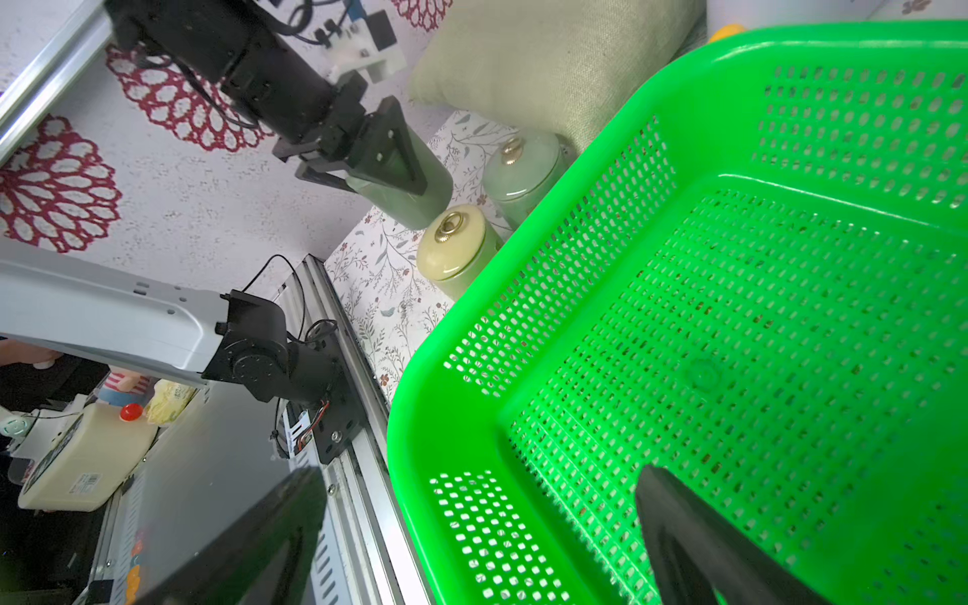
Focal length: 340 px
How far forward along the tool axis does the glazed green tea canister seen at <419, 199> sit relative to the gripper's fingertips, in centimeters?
Around 26.0 centimeters to go.
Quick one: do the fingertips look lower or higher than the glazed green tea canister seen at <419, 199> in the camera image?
In the camera image, the fingertips appear lower than the glazed green tea canister seen at <419, 199>.
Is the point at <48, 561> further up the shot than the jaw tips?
No.
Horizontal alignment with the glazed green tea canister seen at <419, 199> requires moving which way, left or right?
Left, I think.
